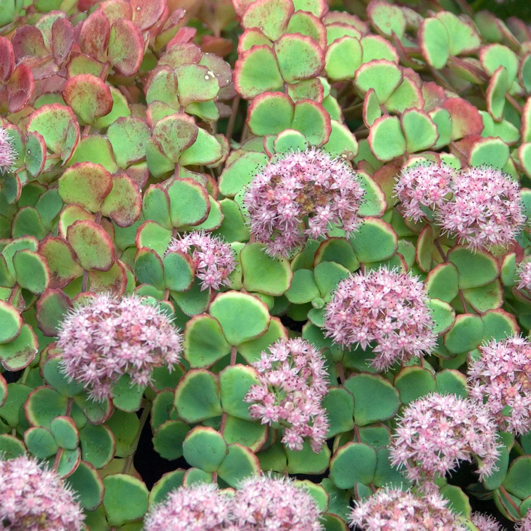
[request] What's the as-the-crow-flies distance from the pink-tinged leaf at (56, 128) to the green leaf at (240, 316), in centimetres? Number only.
[reply] 11.3
[request] Estimate, in the real 3D scene, the distance from the spot at (461, 68) to the flower head dome at (115, 343). (in centimetres) Number only.
[reply] 22.5
[request] depth from camera for the pink-tinged leaf at (56, 128)
(in centimetres) Number only.
[reply] 40.0
